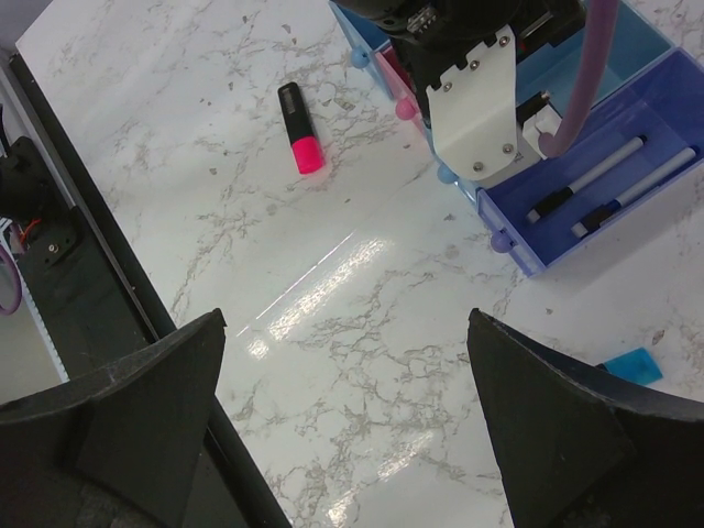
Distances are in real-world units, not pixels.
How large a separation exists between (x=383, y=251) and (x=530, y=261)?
139mm

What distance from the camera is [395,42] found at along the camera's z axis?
304 millimetres

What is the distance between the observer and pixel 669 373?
1.084 feet

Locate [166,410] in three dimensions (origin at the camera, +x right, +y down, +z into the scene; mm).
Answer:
(-44, 35, 103)

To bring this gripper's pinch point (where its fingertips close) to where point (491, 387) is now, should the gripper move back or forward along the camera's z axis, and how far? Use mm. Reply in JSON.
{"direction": "back", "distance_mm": 24}

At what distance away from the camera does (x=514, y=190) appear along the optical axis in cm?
38.1

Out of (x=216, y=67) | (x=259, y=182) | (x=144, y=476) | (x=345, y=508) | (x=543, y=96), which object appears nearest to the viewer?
(x=144, y=476)

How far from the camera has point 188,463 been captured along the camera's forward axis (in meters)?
0.12

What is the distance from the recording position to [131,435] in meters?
0.09

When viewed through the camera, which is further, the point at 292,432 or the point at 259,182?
the point at 259,182

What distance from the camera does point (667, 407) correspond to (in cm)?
7.0

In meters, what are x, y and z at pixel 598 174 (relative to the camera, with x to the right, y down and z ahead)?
(0.209, -0.076, 0.358)

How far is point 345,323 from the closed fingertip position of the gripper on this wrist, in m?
0.27

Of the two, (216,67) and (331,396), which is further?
(216,67)

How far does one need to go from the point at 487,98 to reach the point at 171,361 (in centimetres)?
20.6

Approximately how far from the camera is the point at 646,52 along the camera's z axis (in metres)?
0.32

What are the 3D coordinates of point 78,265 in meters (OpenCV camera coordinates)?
(-0.338, 0.001, 0.531)

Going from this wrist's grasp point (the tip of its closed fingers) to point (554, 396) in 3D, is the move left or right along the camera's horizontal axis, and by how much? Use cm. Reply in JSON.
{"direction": "right", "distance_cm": 4.3}

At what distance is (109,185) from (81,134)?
96 millimetres

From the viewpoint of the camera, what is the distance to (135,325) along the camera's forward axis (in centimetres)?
49.2

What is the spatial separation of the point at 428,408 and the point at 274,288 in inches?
7.55

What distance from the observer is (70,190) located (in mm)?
560

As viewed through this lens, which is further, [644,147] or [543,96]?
[644,147]

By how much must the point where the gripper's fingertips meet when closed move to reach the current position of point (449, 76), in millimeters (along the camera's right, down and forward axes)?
(61, -133, 107)

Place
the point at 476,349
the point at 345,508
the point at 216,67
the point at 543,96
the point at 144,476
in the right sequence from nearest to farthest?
the point at 144,476 < the point at 476,349 < the point at 543,96 < the point at 345,508 < the point at 216,67

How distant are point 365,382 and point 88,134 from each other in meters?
0.49

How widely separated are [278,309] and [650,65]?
37.3 centimetres
